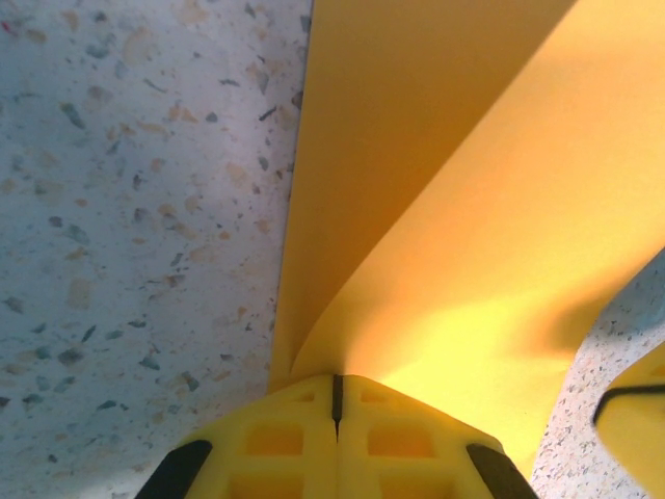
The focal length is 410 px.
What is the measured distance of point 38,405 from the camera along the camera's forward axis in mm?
68

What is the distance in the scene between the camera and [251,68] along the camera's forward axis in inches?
2.59

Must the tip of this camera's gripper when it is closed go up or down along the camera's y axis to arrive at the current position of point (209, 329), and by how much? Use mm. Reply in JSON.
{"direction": "up", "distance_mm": 19}

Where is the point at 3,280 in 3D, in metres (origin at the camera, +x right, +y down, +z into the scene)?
(-0.049, 0.005, 0.060)

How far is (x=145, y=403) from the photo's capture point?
76 mm

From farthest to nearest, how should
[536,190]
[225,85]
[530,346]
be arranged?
[530,346]
[536,190]
[225,85]

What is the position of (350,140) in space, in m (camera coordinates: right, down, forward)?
(0.003, -0.020, 0.074)

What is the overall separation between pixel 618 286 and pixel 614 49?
78mm

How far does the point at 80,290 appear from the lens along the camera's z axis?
6.5 centimetres

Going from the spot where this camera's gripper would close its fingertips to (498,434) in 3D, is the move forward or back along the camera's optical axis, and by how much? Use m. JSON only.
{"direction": "forward", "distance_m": 0.035}

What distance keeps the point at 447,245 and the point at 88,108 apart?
2.87 inches

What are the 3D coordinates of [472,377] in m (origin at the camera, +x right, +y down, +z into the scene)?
(0.039, 0.036, 0.113)

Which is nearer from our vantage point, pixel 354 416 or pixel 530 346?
pixel 354 416

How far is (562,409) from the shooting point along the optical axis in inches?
5.54

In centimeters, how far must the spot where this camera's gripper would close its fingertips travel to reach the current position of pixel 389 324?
2.0

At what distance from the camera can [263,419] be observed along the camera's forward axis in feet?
0.231

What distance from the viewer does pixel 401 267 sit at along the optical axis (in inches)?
3.50

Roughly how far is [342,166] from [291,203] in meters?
0.012

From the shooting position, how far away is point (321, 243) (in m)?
0.079

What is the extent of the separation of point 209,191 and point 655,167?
0.116 m

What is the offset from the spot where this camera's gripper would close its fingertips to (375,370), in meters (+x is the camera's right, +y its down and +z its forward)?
(0.009, -0.005, 0.004)

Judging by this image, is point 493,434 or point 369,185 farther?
point 493,434

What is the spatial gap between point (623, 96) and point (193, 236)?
10.0cm

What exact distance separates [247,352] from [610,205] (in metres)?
0.102

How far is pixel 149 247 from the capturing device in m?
0.068

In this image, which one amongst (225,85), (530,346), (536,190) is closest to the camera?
(225,85)

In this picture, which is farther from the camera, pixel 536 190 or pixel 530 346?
pixel 530 346
